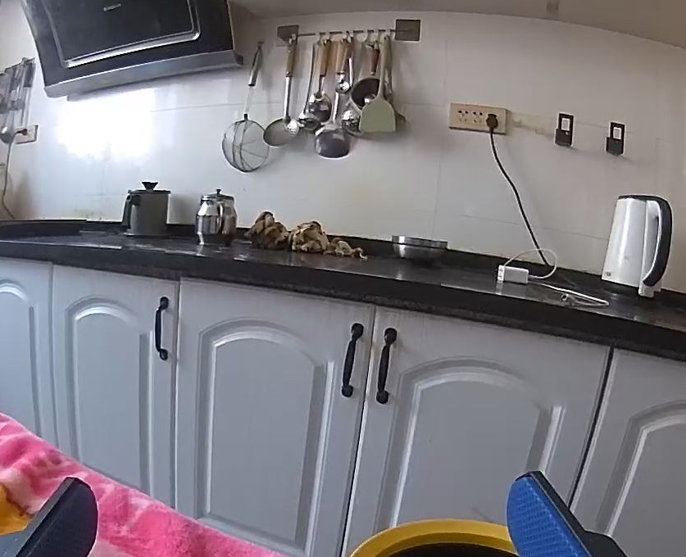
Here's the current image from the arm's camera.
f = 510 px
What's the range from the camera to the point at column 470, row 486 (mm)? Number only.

800

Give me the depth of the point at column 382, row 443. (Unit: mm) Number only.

847

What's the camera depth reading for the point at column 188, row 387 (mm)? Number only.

970

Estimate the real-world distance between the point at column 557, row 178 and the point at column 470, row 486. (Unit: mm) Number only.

840

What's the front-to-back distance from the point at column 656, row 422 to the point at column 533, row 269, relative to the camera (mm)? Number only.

538

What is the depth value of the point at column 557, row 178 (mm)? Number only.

1242

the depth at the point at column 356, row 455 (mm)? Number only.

863

